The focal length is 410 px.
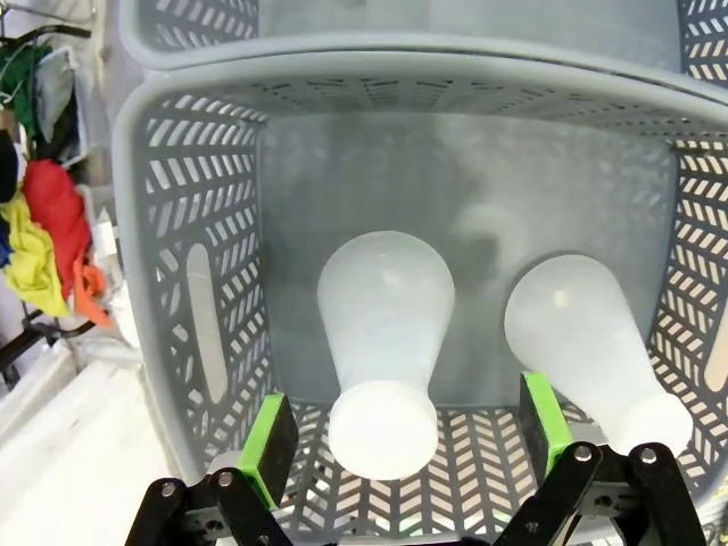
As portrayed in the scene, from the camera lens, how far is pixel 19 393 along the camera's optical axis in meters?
1.105

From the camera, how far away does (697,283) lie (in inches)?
8.23

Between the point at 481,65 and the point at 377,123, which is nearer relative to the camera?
the point at 481,65

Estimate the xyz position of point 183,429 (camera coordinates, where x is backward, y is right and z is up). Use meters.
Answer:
(-0.166, -0.082, -0.068)

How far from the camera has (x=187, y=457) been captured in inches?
6.68

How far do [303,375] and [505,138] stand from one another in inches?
8.23

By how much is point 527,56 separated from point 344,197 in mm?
155

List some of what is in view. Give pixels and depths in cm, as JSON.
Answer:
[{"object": "grey basket", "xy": [221, 205], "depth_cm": 19.7}, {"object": "flasks", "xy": [385, 331], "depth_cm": 17.4}]

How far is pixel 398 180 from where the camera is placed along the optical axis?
9.42 inches

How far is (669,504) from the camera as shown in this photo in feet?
0.213

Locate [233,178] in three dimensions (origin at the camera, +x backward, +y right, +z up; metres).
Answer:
(-0.210, -0.071, 0.054)

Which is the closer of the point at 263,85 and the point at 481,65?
the point at 481,65

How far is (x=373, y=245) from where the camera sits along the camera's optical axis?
0.785ft

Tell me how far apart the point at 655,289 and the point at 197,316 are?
29.6cm

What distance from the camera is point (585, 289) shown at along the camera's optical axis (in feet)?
0.715

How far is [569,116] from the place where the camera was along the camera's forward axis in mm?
188

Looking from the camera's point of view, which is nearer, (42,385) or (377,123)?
(377,123)

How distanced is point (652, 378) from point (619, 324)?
0.043m
